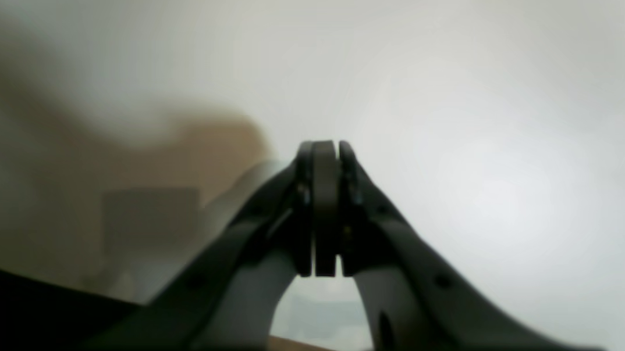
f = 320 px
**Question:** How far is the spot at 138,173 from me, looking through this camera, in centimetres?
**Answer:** Approx. 16.4 centimetres.

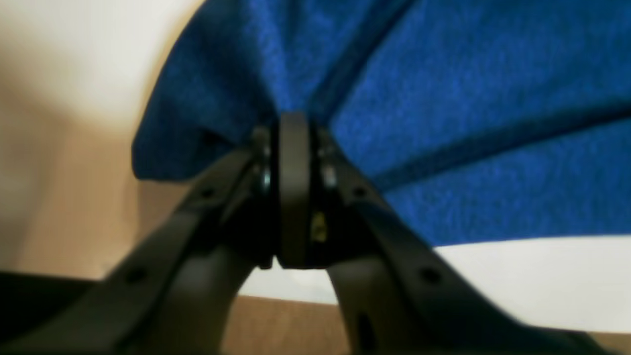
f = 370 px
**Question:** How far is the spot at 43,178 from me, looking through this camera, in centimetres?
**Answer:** Approx. 17.3 centimetres.

